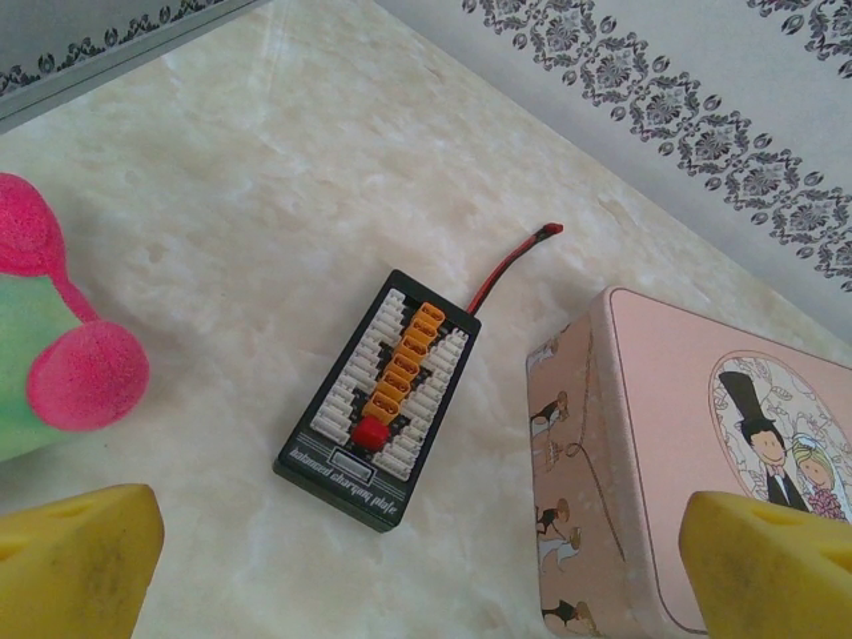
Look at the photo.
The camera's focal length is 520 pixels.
Compared to the pink tin near x=660, y=405, does the connector board near x=356, y=449 lie to the left or the right in this wrist-camera image?
Answer: Left.
Suppose the fingers open to 6in. Is the connector board near x=356, y=449 narrow enough to slip between them?
Answer: Yep.
